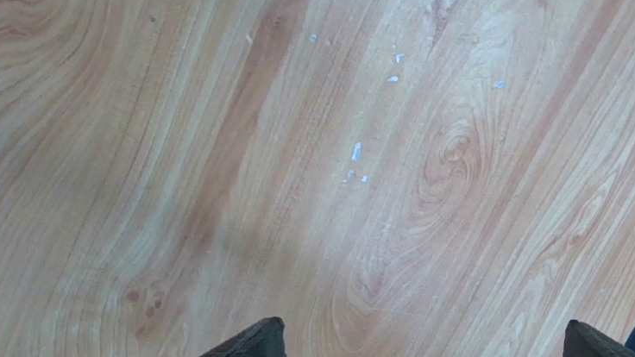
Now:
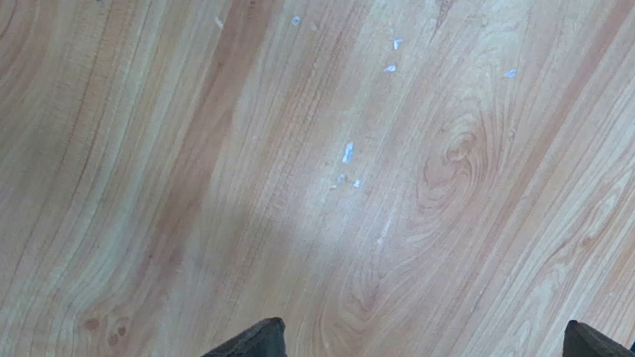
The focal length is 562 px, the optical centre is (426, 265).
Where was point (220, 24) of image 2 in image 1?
[250, 40]
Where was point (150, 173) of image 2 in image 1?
[188, 165]
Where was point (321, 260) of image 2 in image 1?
[332, 247]
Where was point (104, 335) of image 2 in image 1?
[143, 306]
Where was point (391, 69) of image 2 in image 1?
[394, 79]
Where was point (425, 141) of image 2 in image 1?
[425, 143]
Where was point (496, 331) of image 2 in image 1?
[493, 321]
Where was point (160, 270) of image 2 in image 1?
[193, 250]
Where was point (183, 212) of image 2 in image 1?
[214, 200]
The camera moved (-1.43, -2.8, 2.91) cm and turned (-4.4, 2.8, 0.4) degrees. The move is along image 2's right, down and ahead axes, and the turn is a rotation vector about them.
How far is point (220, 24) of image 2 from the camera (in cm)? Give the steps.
Match in image 1: (250, 40)
Lens distortion: small
With the camera's turn undone = (250, 40) rotated by (4.4, -2.8, -0.4) degrees = (211, -15)
Parallax in y = -15 - 24 = -39 px
Pixels from centre = -15 - 265 = -280 px
Depth = (focal length * move down - pixels from centre * move ahead) / parallax = (562 * (-2.8) - (-280) * 2.91) / (-39) = (-1573.6 - (-814.8)) / (-39) = -758.8 / (-39) = 19.5 cm
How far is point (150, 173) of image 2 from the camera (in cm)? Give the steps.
Match in image 1: (188, 165)
Lens distortion: small
With the camera's turn undone = (188, 165) rotated by (4.4, -2.8, -0.4) degrees = (150, 119)
Parallax in y = 119 - 173 = -54 px
Pixels from centre = 119 - 265 = -146 px
Depth = (focal length * move down - pixels from centre * move ahead) / parallax = (562 * (-2.8) - (-146) * 2.91) / (-54) = (-1573.6 - (-424.86)) / (-54) = -1148.74 / (-54) = 21.3 cm
